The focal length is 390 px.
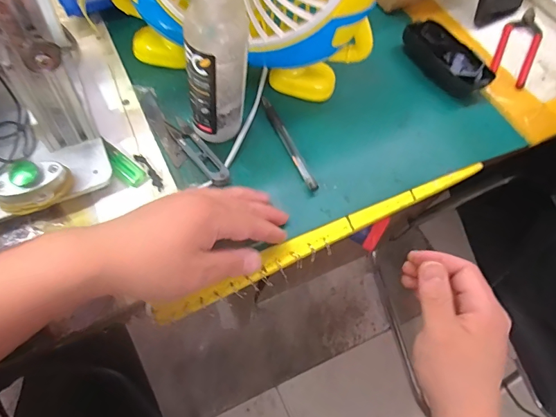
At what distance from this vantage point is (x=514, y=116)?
0.479 metres

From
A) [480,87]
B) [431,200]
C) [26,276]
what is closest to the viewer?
[26,276]

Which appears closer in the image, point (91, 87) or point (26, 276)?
point (26, 276)

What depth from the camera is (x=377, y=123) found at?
1.449ft

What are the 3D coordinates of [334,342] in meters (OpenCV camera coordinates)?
(0.139, 0.349, 1.067)

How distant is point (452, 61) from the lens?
485mm

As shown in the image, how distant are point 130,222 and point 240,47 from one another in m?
0.162

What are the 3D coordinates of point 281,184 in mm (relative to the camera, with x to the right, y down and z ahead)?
(1, -24, 386)

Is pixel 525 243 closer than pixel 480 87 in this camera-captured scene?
No

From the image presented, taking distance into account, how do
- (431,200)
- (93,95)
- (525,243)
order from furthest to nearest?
(431,200)
(525,243)
(93,95)

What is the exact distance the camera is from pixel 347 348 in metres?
1.062

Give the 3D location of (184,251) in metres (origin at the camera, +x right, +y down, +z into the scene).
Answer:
(-0.064, 0.029, 0.259)

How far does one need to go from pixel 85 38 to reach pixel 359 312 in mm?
948

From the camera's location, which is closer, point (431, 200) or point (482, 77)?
point (482, 77)

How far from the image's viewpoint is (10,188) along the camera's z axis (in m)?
0.301

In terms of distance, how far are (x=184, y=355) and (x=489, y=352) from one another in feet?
2.726

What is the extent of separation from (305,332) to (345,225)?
2.489 feet

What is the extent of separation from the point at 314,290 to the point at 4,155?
2.920 feet

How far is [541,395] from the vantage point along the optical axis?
682mm

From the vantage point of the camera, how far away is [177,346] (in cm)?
100.3

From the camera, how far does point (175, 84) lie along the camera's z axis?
44.0 cm

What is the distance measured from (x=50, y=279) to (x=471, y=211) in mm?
727

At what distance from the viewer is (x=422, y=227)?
0.875 m
